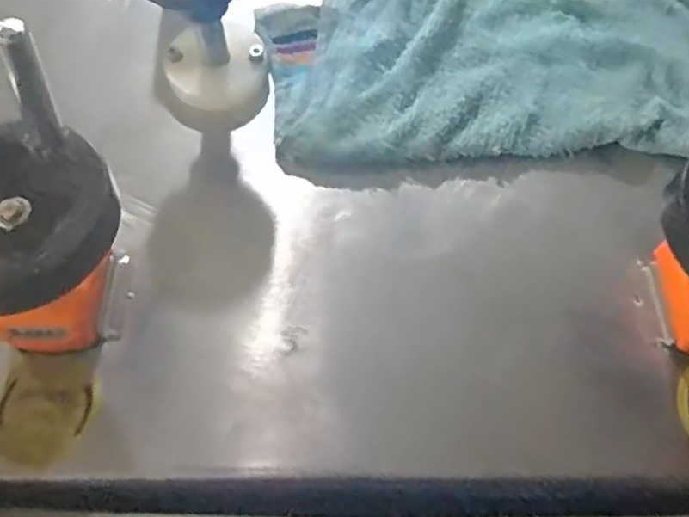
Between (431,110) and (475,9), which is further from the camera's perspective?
(475,9)

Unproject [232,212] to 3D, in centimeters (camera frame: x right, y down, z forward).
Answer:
(-7.3, -3.2, 42.1)

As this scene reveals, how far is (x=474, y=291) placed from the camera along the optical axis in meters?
0.430

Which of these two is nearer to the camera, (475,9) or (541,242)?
(541,242)

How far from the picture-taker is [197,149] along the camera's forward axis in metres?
0.435

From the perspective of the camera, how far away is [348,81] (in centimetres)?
44.7

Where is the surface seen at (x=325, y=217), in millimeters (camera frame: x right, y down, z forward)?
(-13, -29, 425)

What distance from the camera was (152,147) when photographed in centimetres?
42.6

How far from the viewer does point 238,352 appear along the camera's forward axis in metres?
0.406

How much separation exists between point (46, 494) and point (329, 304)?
0.617ft

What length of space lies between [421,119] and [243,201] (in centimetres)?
13.1

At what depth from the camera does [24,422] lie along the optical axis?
362 millimetres

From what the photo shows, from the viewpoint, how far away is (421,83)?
0.450m

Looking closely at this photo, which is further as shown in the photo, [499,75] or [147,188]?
[499,75]

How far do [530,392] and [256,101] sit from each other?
0.264 m

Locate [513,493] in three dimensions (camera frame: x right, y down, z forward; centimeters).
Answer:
(9.1, 12.4, 37.3)

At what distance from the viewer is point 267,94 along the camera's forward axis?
1.501ft

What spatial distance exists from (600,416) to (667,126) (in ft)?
0.655

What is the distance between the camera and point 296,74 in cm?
46.8

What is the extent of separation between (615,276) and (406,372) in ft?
0.468

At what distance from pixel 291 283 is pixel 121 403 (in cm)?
12.0
